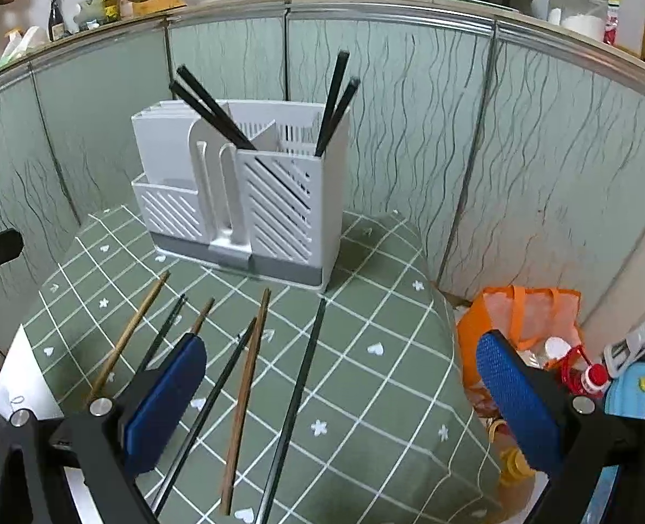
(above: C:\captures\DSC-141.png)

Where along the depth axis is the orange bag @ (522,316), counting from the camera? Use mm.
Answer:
561 mm
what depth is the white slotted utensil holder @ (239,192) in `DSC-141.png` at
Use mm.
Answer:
314 mm
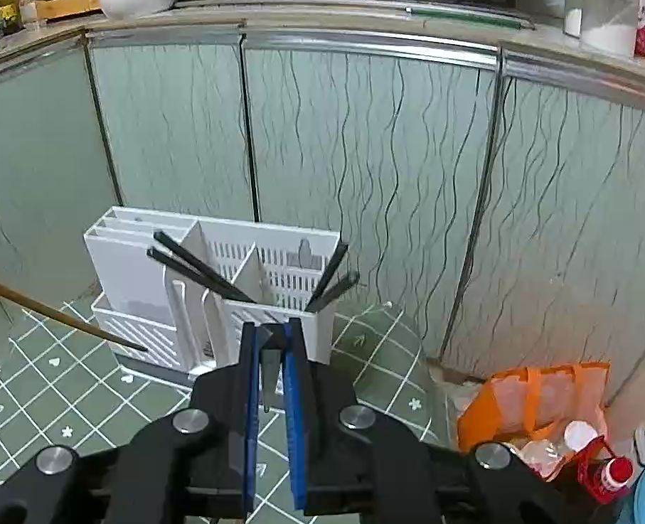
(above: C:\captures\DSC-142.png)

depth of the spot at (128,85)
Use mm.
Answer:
866 mm
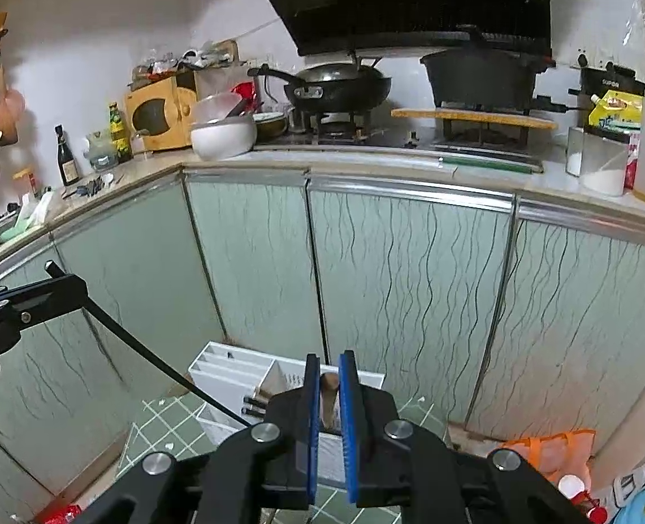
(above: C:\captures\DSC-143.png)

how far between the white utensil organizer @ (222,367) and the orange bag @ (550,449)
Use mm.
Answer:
717 mm
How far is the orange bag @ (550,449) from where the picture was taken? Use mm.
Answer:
571 mm
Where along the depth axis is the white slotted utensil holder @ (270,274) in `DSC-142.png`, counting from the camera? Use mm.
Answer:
431 mm
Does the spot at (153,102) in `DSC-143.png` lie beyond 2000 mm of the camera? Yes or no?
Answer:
No
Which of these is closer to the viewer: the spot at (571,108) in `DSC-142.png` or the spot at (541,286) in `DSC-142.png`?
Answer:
The spot at (571,108) in `DSC-142.png`
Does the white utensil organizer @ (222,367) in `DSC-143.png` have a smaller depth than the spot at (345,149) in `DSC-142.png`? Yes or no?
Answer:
Yes
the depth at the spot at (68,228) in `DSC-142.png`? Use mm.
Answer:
987 mm
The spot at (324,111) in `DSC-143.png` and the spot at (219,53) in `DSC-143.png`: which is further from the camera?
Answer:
The spot at (219,53) in `DSC-143.png`
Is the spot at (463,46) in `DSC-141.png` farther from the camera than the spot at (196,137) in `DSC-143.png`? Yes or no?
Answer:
No
